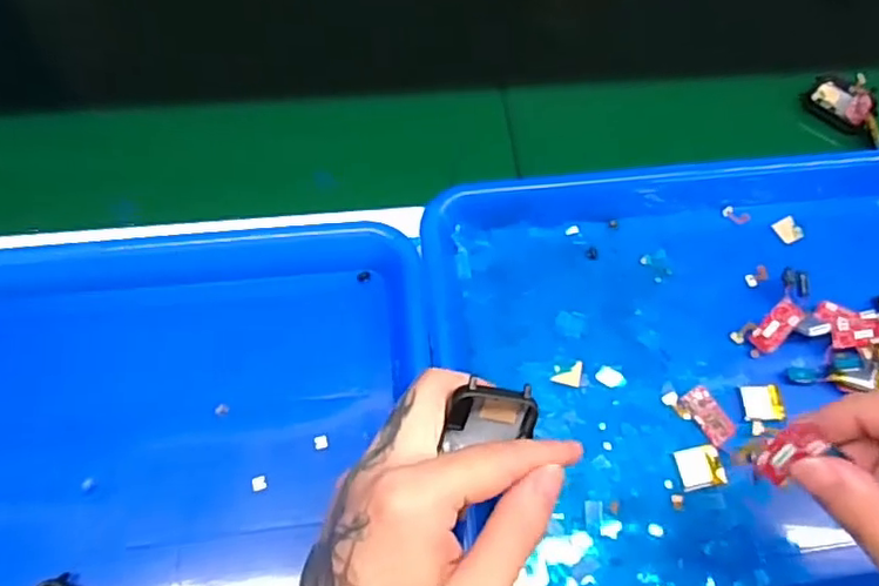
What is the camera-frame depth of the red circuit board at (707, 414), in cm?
35.7
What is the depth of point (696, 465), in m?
0.340
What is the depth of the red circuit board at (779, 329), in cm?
38.1
